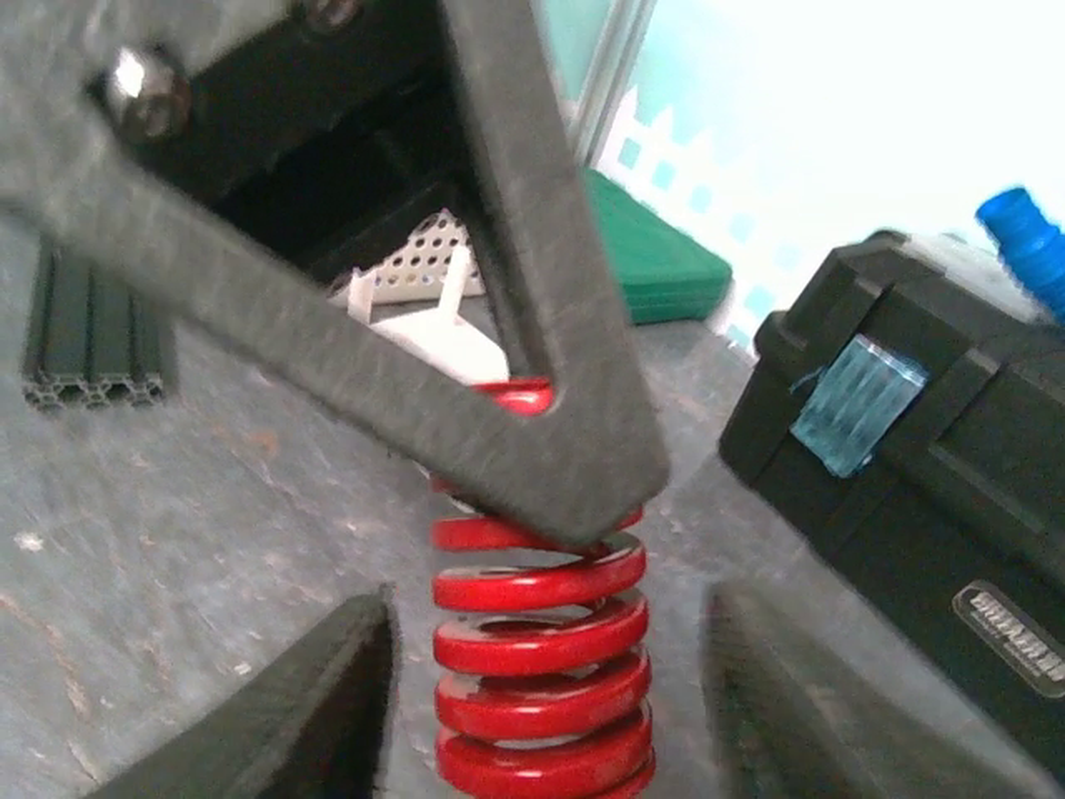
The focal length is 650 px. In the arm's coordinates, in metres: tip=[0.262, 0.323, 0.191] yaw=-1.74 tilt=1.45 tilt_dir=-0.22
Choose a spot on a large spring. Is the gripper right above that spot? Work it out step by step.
Large spring: at (541, 691)
Spot straight below the gripper: (534, 619)
Offset right in the image ≈ -0.002 m
Offset up in the image ≈ -0.017 m
Image right, in the arm's axes = (cos(yaw), sin(yaw)) = (cos(-1.74), sin(-1.74)) = (-0.168, -0.986)
Image up, in the arm's axes = (-sin(yaw), cos(yaw)) = (0.986, -0.168)
Move = offset right × image right + offset up × image up = -0.002 × (-0.168, -0.986) + (-0.017) × (0.986, -0.168) = (-0.016, 0.005) m
Target = tip + move = (0.262, 0.323) + (-0.016, 0.005) = (0.246, 0.328) m
Length of the move = √((-0.016)² + 0.005²) = 0.017 m
Lined up (within 0.02 m)? 0.017 < 0.02, so yes
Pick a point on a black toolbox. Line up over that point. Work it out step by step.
Black toolbox: at (944, 528)
Spot straight below the gripper: (534, 619)
Offset right in the image ≈ 0.260 m
Offset up in the image ≈ 0.184 m
Image right, in the arm's axes = (cos(yaw), sin(yaw)) = (cos(-1.74), sin(-1.74)) = (-0.168, -0.986)
Image up, in the arm's axes = (-sin(yaw), cos(yaw)) = (0.986, -0.168)
Move = offset right × image right + offset up × image up = 0.260 × (-0.168, -0.986) + 0.184 × (0.986, -0.168) = (0.138, -0.287) m
Target = tip + move = (0.262, 0.323) + (0.138, -0.287) = (0.400, 0.036) m
Length of the move = √(0.138² + (-0.287)²) = 0.318 m
Lined up already (within 0.02 m)? 0.318 ≥ 0.02, so no
